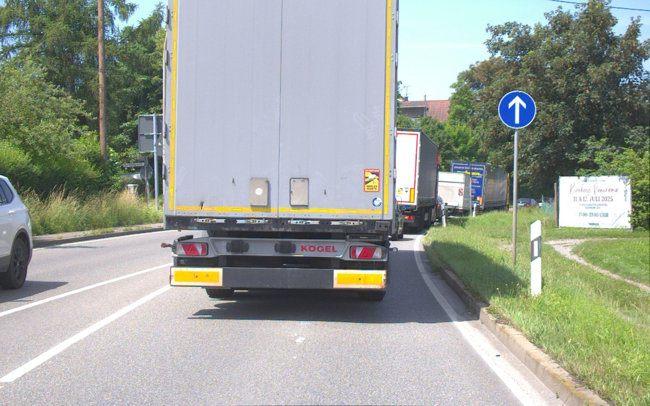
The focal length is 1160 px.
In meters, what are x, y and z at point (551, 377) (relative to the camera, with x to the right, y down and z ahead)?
(1.76, 1.36, 8.91)

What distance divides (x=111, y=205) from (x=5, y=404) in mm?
28984

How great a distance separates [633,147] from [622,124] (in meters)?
1.69

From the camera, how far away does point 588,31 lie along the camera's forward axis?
44.0 metres

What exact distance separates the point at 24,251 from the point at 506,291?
21.7 feet

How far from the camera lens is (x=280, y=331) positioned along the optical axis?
1205cm

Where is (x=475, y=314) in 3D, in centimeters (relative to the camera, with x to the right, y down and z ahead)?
(185, 139, 1408)

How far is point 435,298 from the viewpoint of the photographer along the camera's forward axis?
52.8ft

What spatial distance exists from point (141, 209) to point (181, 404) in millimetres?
31359

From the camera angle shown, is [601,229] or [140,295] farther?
[601,229]

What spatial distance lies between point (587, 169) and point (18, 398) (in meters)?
37.7

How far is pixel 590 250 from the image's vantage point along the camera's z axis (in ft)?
98.1

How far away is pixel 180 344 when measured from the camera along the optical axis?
1104cm

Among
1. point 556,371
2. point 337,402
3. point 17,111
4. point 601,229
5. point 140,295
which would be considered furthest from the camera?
point 601,229

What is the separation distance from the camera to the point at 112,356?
33.3 ft

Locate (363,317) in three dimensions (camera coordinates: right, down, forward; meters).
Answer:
(0.46, 1.33, 13.15)

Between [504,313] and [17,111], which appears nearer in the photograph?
[504,313]

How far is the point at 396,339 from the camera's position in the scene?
11.9 metres

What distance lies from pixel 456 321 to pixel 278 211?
8.13 ft

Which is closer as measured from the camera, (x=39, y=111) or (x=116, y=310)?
(x=116, y=310)

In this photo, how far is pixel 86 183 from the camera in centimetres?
3783

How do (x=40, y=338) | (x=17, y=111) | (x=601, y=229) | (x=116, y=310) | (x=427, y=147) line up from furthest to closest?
(x=427, y=147), (x=601, y=229), (x=17, y=111), (x=116, y=310), (x=40, y=338)

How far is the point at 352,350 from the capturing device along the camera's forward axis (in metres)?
10.8
